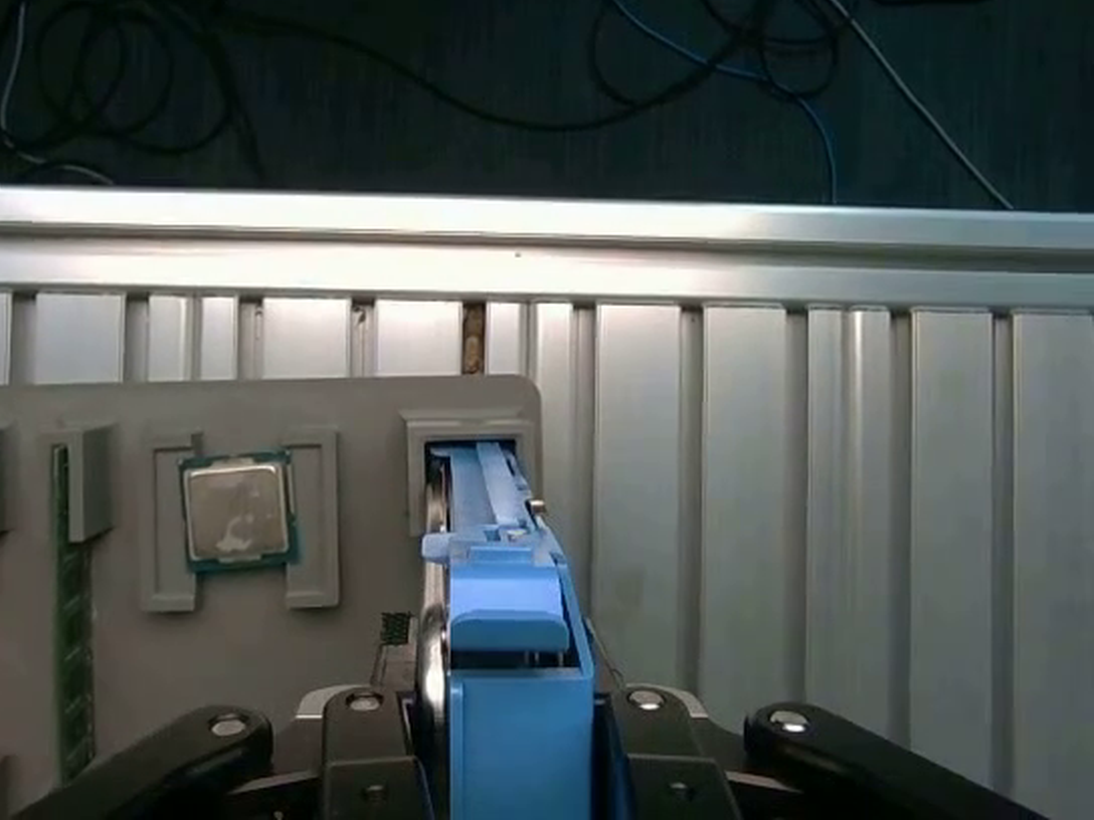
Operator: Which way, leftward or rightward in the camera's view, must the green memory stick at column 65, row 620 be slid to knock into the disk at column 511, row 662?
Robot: rightward
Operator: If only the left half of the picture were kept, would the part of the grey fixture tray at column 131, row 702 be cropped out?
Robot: no
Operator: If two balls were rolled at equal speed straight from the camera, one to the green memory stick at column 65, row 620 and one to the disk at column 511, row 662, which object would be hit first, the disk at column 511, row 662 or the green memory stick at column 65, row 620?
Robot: the disk
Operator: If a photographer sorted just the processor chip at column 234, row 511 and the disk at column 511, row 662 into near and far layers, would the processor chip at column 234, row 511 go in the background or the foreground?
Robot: the background
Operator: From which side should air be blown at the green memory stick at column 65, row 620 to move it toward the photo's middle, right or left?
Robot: left
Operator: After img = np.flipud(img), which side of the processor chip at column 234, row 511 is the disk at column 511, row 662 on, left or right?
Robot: right
